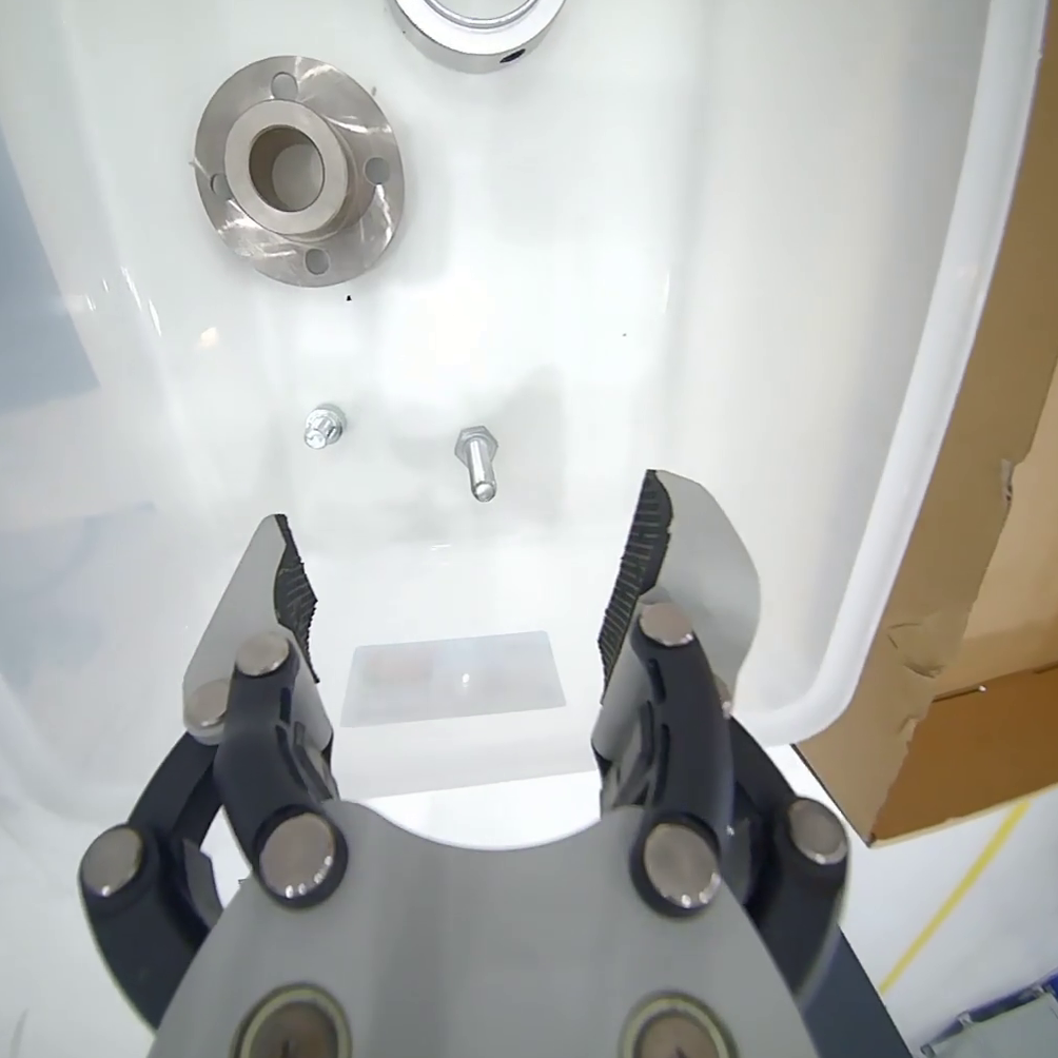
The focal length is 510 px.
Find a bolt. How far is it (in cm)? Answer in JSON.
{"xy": [479, 463], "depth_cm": 17.4}
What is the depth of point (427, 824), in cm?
28.4
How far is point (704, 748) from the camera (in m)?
0.070
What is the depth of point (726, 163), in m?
0.150
